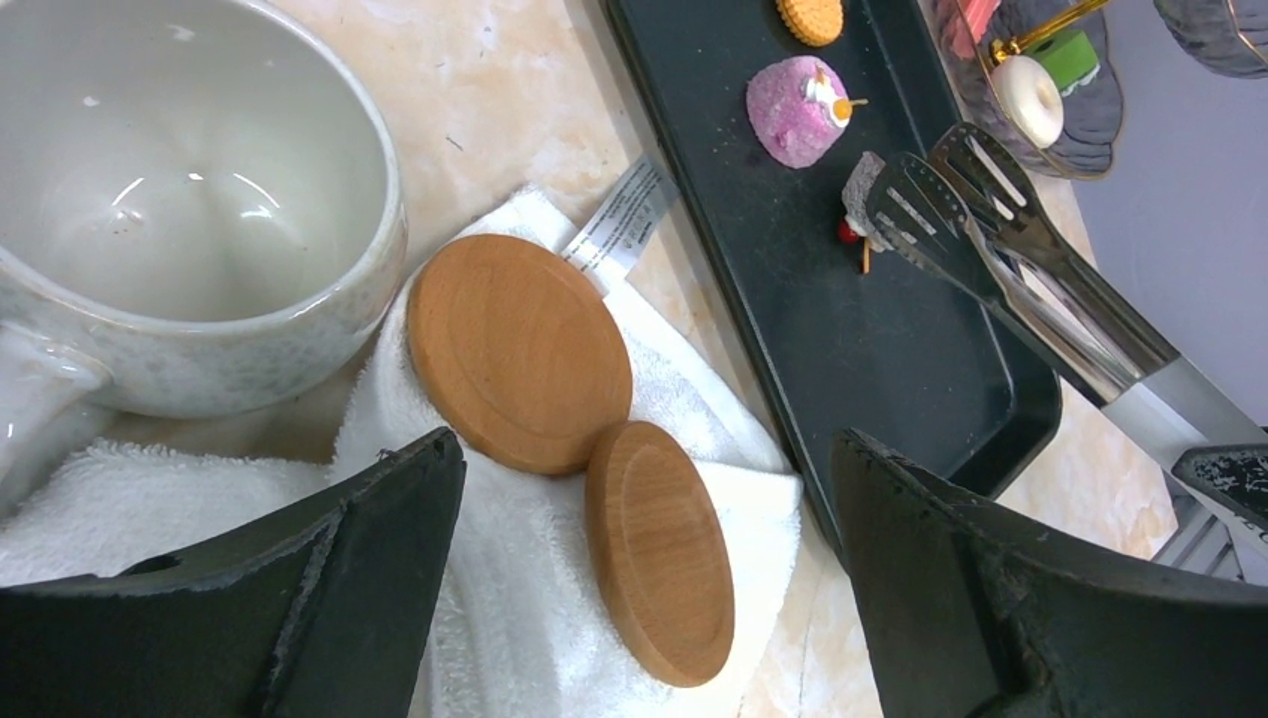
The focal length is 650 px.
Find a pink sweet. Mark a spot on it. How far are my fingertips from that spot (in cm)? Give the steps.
Where the fingertips would meet: pixel (644, 443), depth ≈ 14.9 cm
Pink sweet: pixel (794, 127), depth ≈ 32.8 cm
Forward = object depth - fingertip depth = 32.8 - 14.9 = 17.9 cm
Right of the fingertips ≈ 7.7 cm
Down from the fingertips ≈ -13.7 cm
Total distance = sqrt(forward^2 + right^2 + down^2) = sqrt(17.9^2 + 7.7^2 + (-13.7)^2) = 23.8 cm
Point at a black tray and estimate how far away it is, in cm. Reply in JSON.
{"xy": [882, 355], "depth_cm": 36.5}
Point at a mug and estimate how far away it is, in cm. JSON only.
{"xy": [204, 210], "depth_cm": 19.4}
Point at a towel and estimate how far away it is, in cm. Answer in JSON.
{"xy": [525, 657], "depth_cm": 15.4}
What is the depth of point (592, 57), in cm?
29.3
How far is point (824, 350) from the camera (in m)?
0.34
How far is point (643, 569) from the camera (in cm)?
20.1
